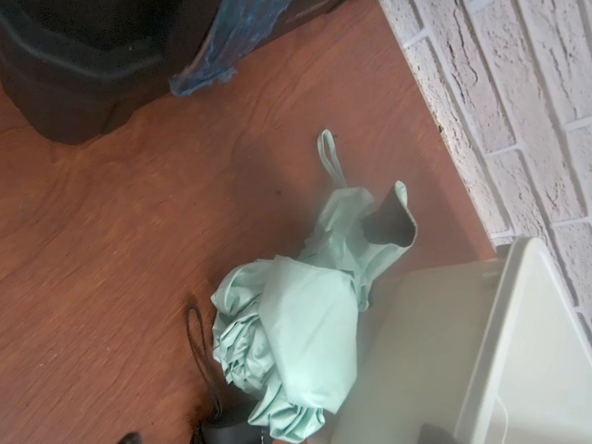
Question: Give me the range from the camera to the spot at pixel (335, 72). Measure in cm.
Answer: Approximately 36.2cm.

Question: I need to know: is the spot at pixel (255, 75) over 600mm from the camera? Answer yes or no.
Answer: no

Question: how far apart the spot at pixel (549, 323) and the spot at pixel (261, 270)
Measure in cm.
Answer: Best guess: 25.6cm.

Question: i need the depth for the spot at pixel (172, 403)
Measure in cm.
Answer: That's 21.9cm.

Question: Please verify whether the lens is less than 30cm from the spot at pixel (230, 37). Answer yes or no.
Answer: yes

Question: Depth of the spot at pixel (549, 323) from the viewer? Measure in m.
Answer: The camera is 0.292m from the spot at pixel (549, 323).

